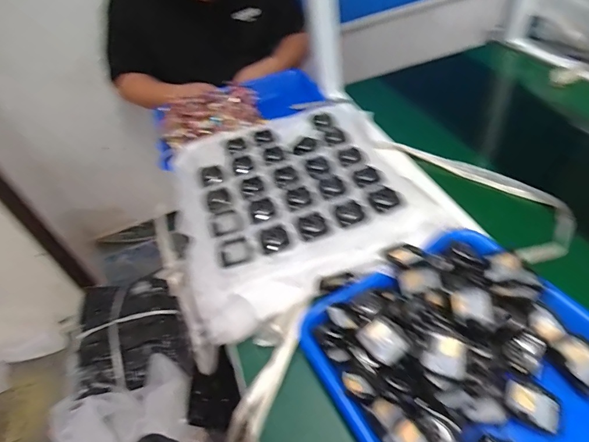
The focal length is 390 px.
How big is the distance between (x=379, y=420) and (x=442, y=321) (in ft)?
0.364

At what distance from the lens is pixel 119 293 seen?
47.13 inches

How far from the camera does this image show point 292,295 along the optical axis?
445 millimetres

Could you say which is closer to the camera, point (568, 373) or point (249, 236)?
point (568, 373)

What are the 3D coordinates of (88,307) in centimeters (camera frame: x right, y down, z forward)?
(-61.7, 25.9, 117.7)

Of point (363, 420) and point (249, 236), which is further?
point (249, 236)

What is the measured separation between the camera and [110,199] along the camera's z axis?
154.6 centimetres

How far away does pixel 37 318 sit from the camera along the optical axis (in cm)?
134.2

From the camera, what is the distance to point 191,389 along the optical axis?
35.49 inches

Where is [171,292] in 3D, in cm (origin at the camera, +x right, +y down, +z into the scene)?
(-21.4, 12.5, 68.6)

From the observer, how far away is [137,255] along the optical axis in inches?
64.42

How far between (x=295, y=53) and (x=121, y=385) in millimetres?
983

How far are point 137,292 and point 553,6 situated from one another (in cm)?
121.3

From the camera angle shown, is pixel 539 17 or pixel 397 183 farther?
pixel 539 17

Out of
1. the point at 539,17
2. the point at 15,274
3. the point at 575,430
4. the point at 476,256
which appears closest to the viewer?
the point at 575,430

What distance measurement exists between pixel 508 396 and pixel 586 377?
73 millimetres

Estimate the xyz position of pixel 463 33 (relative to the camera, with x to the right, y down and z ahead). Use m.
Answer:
(0.621, -0.690, 1.442)

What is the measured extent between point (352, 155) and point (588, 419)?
0.391m

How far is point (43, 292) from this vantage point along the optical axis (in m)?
1.302

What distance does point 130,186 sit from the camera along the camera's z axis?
1545 mm

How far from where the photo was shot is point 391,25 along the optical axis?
4.434 feet

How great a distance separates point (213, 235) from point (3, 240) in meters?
0.980

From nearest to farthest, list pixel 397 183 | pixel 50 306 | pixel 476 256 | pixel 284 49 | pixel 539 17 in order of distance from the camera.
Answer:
pixel 476 256 < pixel 397 183 < pixel 539 17 < pixel 284 49 < pixel 50 306
